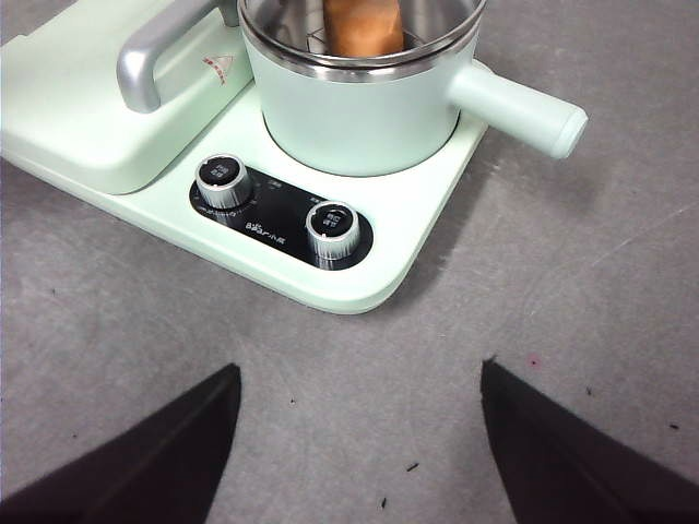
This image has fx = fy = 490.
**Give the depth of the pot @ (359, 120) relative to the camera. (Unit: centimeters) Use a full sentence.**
The pot @ (359, 120) is at a depth of 30.5 cm.

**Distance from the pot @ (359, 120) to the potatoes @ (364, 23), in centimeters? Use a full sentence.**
The distance separating the potatoes @ (364, 23) and the pot @ (359, 120) is roughly 6.6 cm.

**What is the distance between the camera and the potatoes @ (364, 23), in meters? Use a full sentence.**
Relative to the camera, the potatoes @ (364, 23) sits at a depth of 0.316 m.

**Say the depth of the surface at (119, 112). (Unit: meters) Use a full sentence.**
The surface at (119, 112) has a depth from the camera of 0.336 m.

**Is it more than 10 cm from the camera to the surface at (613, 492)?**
No.

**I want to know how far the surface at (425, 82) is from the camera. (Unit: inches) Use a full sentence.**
The range from the camera to the surface at (425, 82) is 11.5 in.

